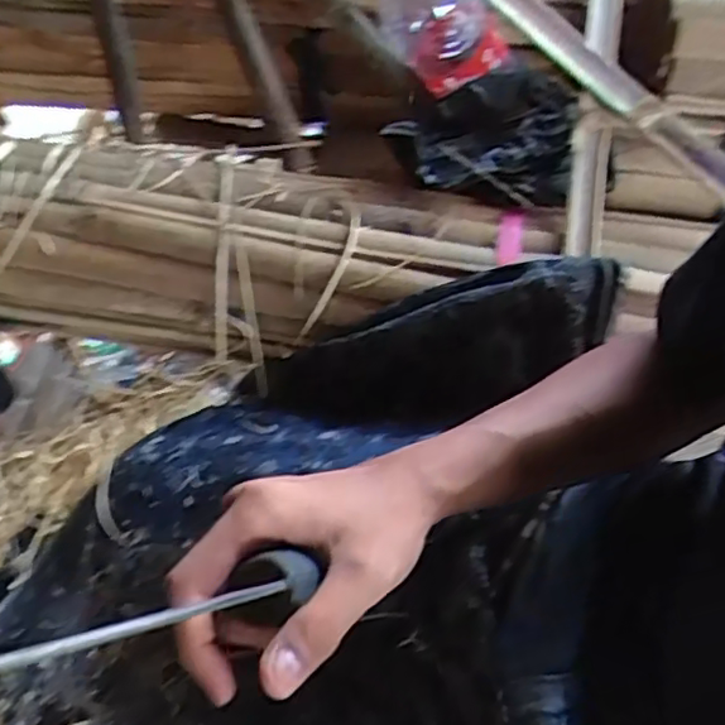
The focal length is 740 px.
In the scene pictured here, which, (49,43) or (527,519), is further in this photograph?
(49,43)

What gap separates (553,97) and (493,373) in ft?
0.981

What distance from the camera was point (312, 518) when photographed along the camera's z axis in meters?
0.327

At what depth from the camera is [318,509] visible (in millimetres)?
331

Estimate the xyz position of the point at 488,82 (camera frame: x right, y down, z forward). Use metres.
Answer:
(0.122, -0.271, 0.715)

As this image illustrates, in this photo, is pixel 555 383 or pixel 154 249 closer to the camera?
pixel 555 383

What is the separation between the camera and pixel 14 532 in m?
1.116

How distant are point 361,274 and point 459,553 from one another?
259mm

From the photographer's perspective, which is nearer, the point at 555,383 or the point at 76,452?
the point at 555,383

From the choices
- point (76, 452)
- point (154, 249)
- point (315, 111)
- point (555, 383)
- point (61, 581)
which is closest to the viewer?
point (555, 383)

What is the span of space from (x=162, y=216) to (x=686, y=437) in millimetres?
480

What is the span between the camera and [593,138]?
663 mm

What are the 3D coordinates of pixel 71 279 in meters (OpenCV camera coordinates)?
(-0.269, -0.077, 0.683)

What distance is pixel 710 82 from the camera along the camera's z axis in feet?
2.167

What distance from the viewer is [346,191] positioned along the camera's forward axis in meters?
0.697

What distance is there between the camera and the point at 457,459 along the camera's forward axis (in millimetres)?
394

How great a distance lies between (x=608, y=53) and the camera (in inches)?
27.44

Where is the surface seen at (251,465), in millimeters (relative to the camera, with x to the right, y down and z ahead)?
(-89, 83, 595)

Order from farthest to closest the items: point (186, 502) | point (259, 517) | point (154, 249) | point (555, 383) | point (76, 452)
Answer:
point (76, 452) > point (154, 249) > point (186, 502) > point (555, 383) > point (259, 517)

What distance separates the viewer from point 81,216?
0.682m

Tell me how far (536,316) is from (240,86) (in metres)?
0.489

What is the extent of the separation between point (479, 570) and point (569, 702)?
0.098m

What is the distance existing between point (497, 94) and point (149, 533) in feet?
1.692
